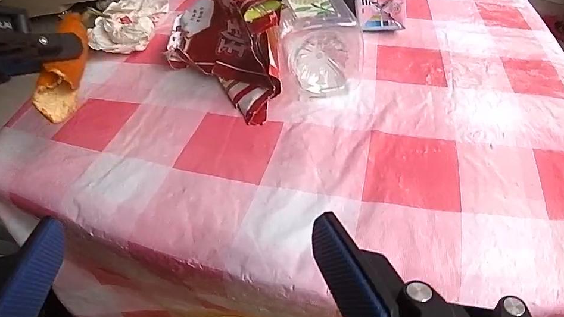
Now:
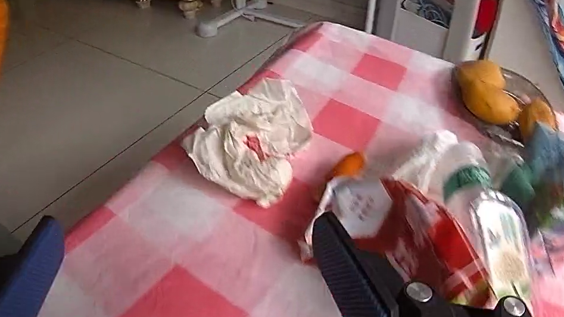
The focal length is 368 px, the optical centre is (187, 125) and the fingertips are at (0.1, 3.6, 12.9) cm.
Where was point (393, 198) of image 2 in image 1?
out of view
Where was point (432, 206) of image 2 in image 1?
out of view
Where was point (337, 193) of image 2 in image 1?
[180, 16]
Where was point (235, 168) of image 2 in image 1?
[113, 36]
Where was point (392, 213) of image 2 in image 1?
[216, 7]
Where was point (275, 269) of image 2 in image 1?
[156, 78]
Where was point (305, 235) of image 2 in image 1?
[167, 47]
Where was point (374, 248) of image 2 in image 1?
[212, 34]
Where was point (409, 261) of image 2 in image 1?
[236, 29]
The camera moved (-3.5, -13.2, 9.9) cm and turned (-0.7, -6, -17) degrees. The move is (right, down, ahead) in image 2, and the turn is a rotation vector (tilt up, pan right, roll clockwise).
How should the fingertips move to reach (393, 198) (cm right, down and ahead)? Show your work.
Match in image 1: out of view, so can't triangulate
Depth by eye ≈ 18.0 cm
Right of the camera ≈ 11.6 cm
Down from the camera ≈ 4.1 cm
From the fingertips = (right, down, depth) - fingertips = (11.6, 4.1, 18.0) - (0.1, 3.6, 12.9) = (11.5, 0.5, 5.1) cm
Is that point where the fingertips would close? no
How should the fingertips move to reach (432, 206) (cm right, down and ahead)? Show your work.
Match in image 1: out of view, so can't triangulate
Depth by eye ≈ 15.3 cm
Right of the camera ≈ 12.4 cm
Down from the camera ≈ 4.1 cm
From the fingertips = (right, down, depth) - fingertips = (12.4, 4.1, 15.3) - (0.1, 3.6, 12.9) = (12.3, 0.5, 2.4) cm
Is that point where the fingertips would close? no
